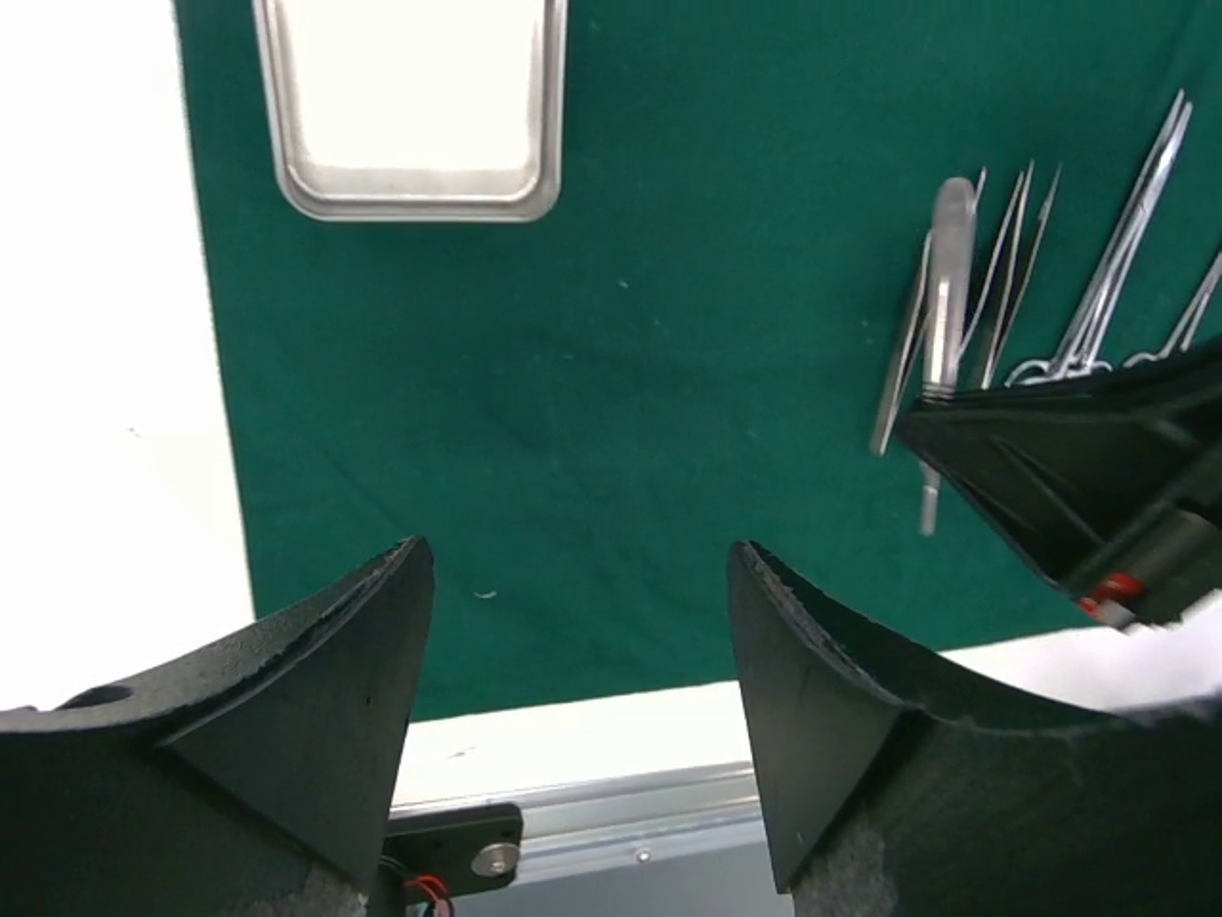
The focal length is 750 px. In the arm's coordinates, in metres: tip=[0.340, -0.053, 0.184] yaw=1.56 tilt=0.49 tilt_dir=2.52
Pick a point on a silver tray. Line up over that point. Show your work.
Silver tray: at (413, 109)
Spot straight below the gripper: (476, 315)
Offset right in the image ≈ -0.016 m
Offset up in the image ≈ 0.073 m
Image right, in the arm's axes = (cos(yaw), sin(yaw)) = (cos(1.56), sin(1.56)) = (0.011, 1.000)
Image up, in the arm's axes = (-sin(yaw), cos(yaw)) = (-1.000, 0.011)
Move = offset right * image right + offset up * image up = -0.016 * (0.011, 1.000) + 0.073 * (-1.000, 0.011) = (-0.073, -0.015) m
New position = tip + move = (0.340, -0.053) + (-0.073, -0.015) = (0.267, -0.068) m
Distance to move = sqrt((-0.073)^2 + (-0.015)^2) = 0.075 m
Lined up before the move (within 0.02 m)? 0.075 >= 0.02, so no
